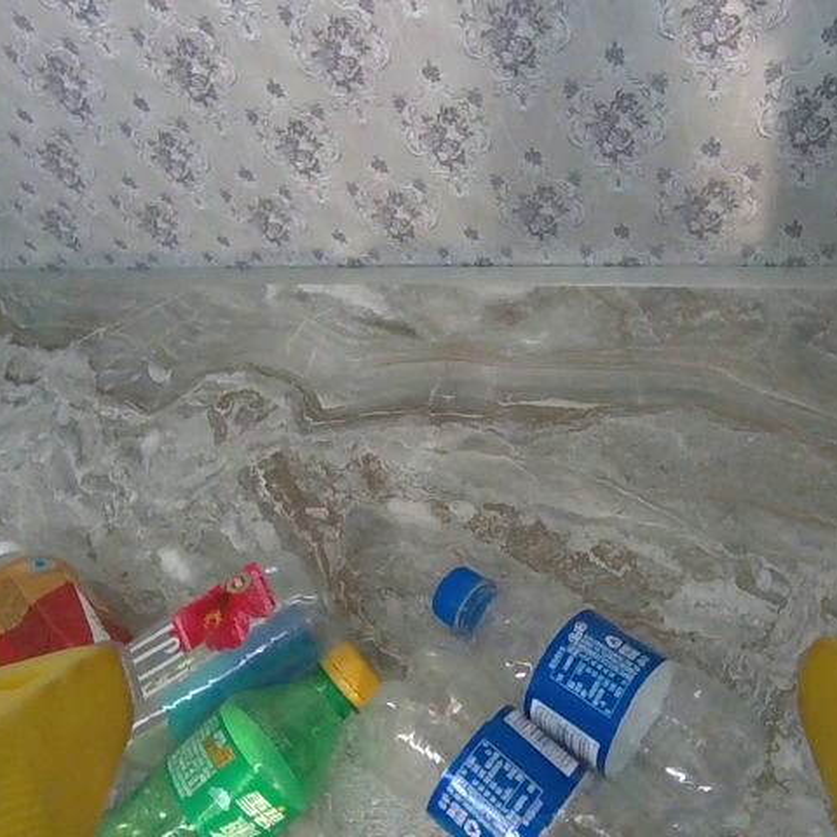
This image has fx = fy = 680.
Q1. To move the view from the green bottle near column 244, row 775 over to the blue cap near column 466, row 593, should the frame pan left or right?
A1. Right.

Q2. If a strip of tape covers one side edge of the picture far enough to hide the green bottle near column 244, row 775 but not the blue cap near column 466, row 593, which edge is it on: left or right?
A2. Left.

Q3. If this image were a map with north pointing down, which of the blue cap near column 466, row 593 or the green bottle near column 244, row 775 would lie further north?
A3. The green bottle.

